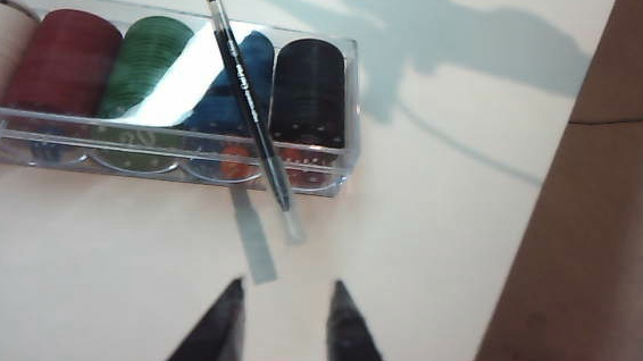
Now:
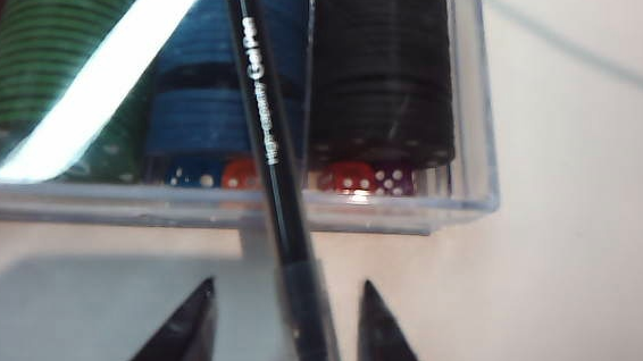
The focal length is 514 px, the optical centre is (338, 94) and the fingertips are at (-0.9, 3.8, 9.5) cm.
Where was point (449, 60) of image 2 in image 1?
[342, 95]
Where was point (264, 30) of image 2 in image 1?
[246, 71]
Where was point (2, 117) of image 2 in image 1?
[126, 100]
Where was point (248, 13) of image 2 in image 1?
[239, 62]
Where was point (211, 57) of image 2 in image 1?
[226, 82]
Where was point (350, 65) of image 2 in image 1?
[292, 92]
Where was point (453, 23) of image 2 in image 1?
[346, 80]
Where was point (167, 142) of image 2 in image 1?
[204, 117]
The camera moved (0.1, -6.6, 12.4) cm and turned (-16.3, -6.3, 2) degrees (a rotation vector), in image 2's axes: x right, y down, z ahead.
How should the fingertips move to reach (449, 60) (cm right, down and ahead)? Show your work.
Same point in image 1: (342, 95)
Lens distortion: small
Corrected for the turn = (342, 95) rotated by (16.3, 6.3, -2) degrees = (398, -57)
Parallax in y = -57 - 60 = -117 px
Pixels from centre = -57 - 94 = -151 px
Depth = (focal length * move down - pixels from centre * move ahead) / parallax = (514 * (-6.6) - (-151) * 12.4) / (-117) = (-3392.4 - (-1872.4)) / (-117) = -1520 / (-117) = 13.0 cm
Right of the camera = (x - centre x) * depth / focal length = (449 - 338) * 13.0 / 514 = 2.8 cm
Down from the camera = (y - centre y) * depth / focal length = (60 - 94) * 13.0 / 514 = -0.9 cm
Offset = (right, down, depth) - fingertips = (2.8, -0.9, 13.0) - (-0.9, 3.8, 9.5) = (3.7, -4.7, 3.5) cm
Between the fingers? no
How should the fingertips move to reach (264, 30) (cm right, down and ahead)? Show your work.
Same point in image 1: (246, 71)
Lens distortion: small
Corrected for the turn = (246, 71) rotated by (16.3, 6.3, -2) degrees = (297, -78)
Parallax in y = -78 - 30 = -108 px
Pixels from centre = -78 - 94 = -172 px
Depth = (focal length * move down - pixels from centre * move ahead) / parallax = (514 * (-6.6) - (-172) * 12.4) / (-108) = (-3392.4 - (-2132.8)) / (-108) = -1259.6 / (-108) = 11.7 cm
Right of the camera = (x - centre x) * depth / focal length = (264 - 338) * 11.7 / 514 = -1.7 cm
Down from the camera = (y - centre y) * depth / focal length = (30 - 94) * 11.7 / 514 = -1.5 cm
Offset = (right, down, depth) - fingertips = (-1.7, -1.5, 11.7) - (-0.9, 3.8, 9.5) = (-0.8, -5.3, 2.2) cm
Between the fingers? no
